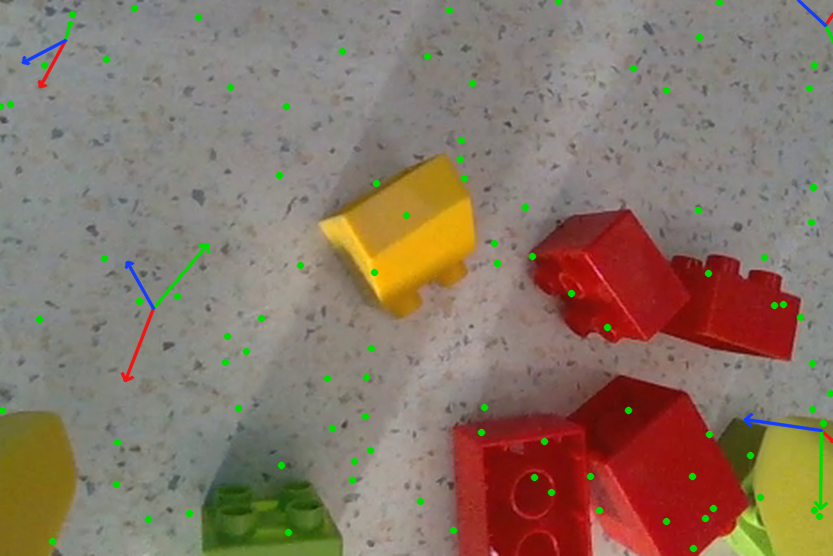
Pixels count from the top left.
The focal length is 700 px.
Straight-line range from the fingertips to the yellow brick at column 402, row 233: 81 mm.
